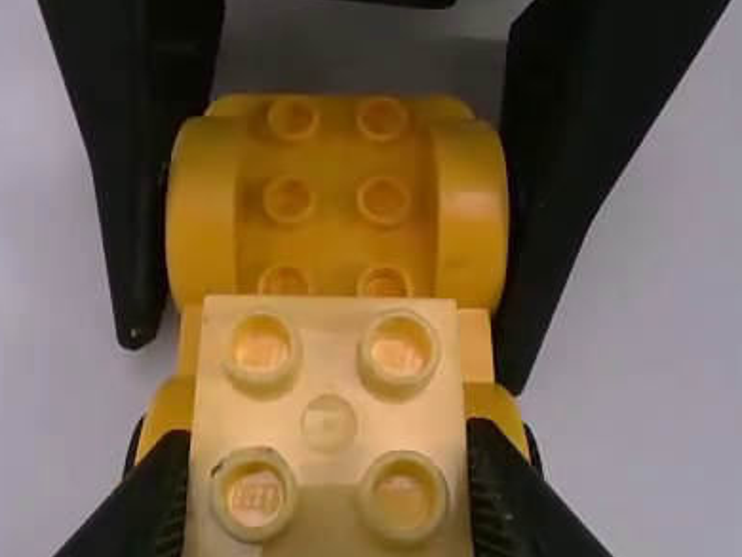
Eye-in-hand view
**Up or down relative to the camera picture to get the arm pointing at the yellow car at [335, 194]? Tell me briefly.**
Needs to go up.

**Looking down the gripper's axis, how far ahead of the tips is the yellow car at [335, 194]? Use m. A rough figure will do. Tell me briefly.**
The yellow car at [335, 194]: 0.05 m.

